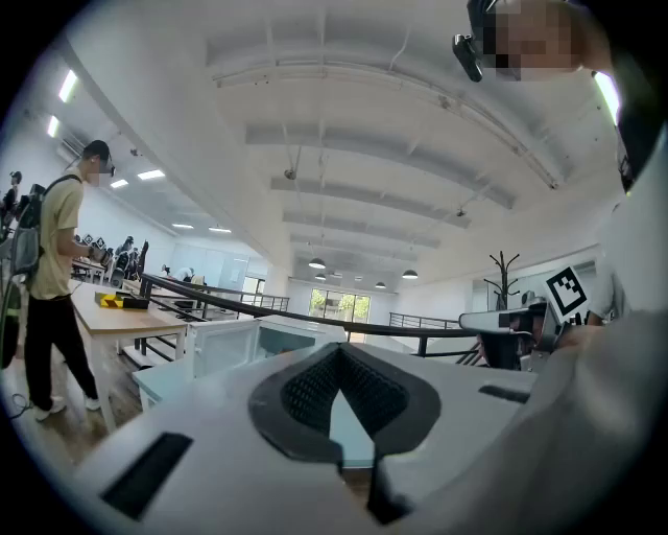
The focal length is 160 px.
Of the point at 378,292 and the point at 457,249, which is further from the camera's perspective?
the point at 378,292

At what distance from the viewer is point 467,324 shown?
178 millimetres

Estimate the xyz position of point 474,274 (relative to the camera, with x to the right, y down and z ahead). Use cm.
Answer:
(396.1, 20.9, 361.3)

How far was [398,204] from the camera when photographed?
3.42 metres

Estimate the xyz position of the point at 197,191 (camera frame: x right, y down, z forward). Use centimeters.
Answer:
(-180.9, -100.1, 160.8)

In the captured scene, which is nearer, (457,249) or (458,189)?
(458,189)

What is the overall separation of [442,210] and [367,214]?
188.5 cm

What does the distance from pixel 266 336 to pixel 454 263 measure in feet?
17.62

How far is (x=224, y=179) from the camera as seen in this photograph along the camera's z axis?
6.585 feet

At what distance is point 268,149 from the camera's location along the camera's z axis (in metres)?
2.28

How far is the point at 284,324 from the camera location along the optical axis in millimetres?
708

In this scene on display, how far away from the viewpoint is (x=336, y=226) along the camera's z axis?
14.872 ft

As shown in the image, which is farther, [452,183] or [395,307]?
[395,307]

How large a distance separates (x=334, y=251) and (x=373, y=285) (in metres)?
2.00

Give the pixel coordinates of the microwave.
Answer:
(224, 346)

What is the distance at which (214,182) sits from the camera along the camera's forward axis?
1832 millimetres

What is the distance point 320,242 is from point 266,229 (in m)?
2.08

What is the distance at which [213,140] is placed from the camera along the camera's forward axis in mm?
1494
